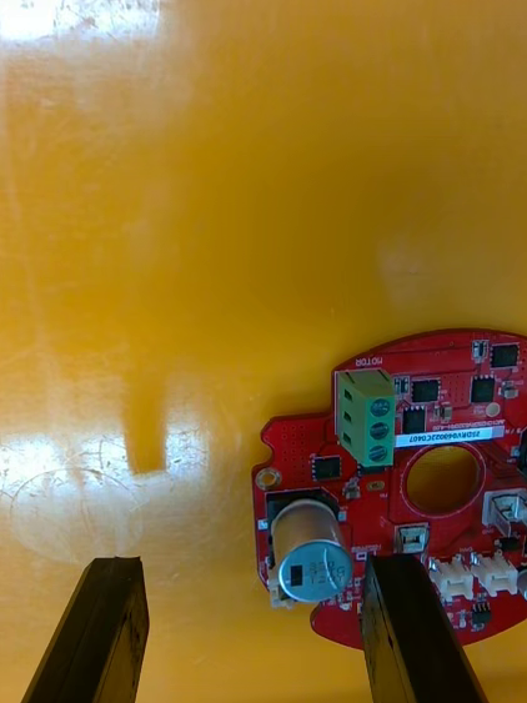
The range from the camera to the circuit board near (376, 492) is 0.118m.
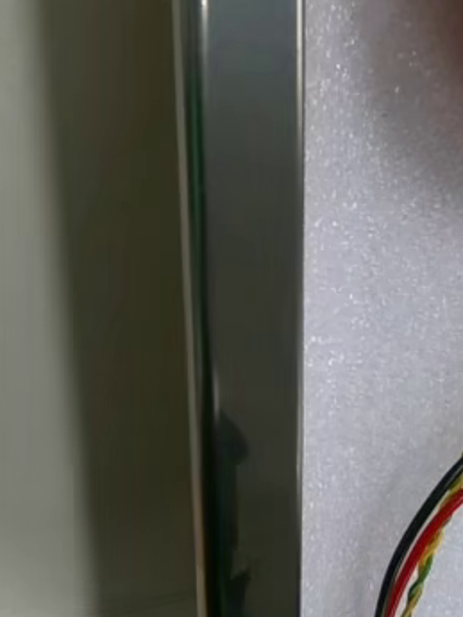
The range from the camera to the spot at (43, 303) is 0.104m.
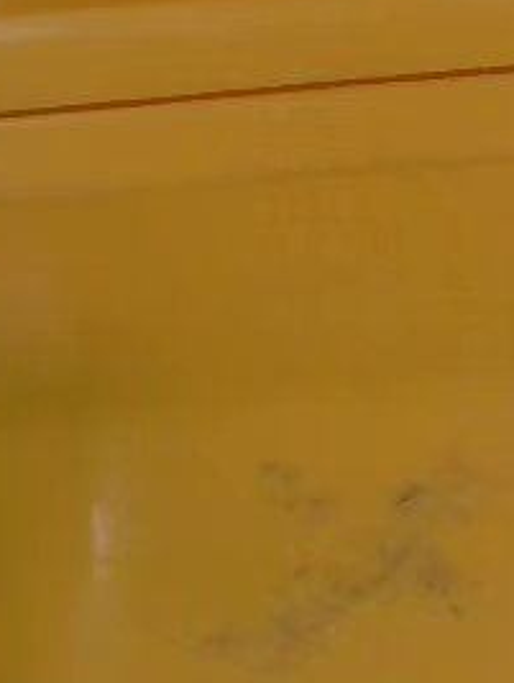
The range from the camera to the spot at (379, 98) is 0.158m.
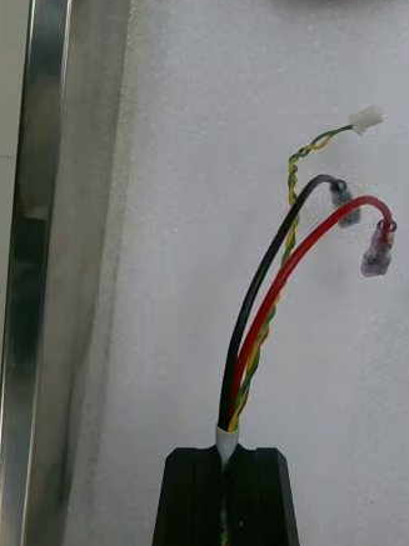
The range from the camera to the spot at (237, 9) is 0.148m.
